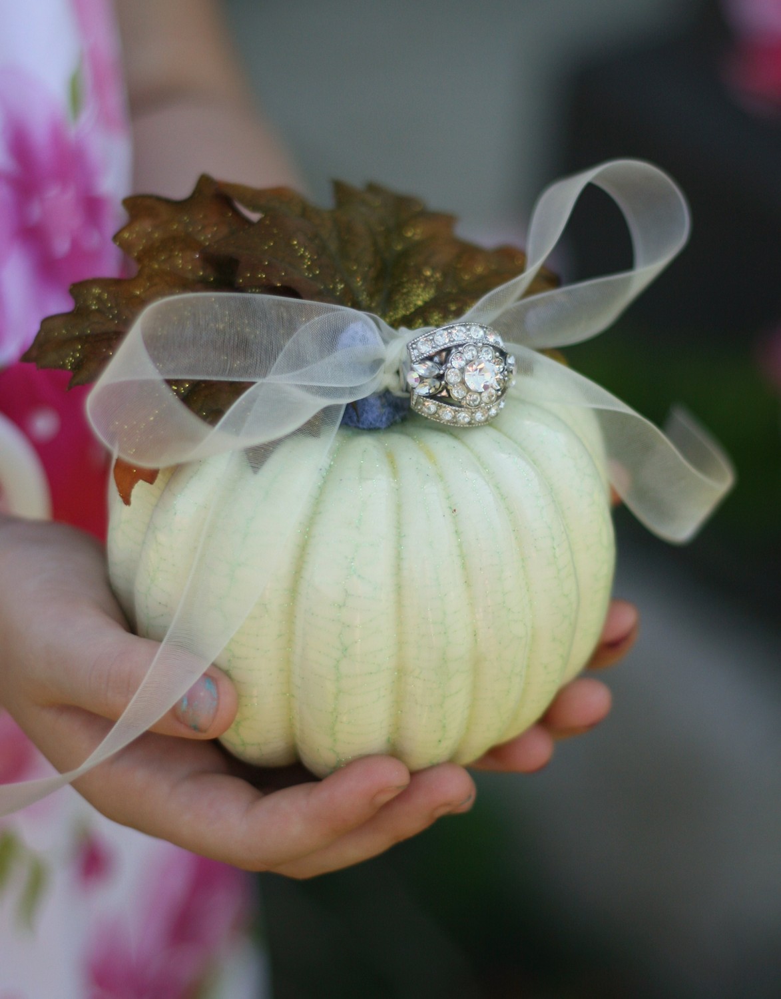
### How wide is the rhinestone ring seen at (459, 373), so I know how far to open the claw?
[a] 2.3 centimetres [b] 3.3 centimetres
[a] 2.3 centimetres

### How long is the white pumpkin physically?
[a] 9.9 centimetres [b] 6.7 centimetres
[a] 9.9 centimetres

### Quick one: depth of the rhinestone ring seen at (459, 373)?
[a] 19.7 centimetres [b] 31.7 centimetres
[b] 31.7 centimetres

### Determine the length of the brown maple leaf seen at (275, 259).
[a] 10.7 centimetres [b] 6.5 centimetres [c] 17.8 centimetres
[a] 10.7 centimetres

